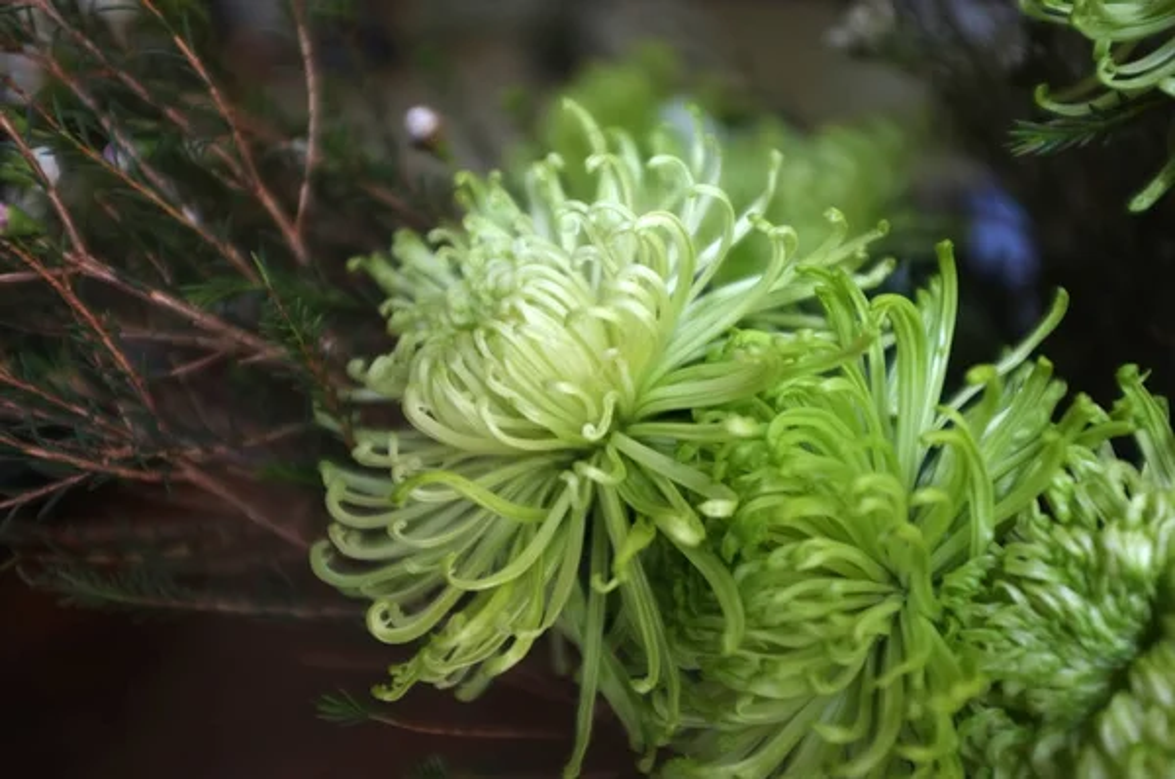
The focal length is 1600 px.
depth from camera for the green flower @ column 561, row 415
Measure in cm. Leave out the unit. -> 28.3
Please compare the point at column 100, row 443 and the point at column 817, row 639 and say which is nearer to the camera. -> point at column 817, row 639
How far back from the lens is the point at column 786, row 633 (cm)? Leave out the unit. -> 27.3
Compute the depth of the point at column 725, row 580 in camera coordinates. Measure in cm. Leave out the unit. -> 27.3
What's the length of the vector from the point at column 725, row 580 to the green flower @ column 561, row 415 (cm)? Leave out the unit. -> 4.1
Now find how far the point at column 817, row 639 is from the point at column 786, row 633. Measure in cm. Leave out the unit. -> 0.5
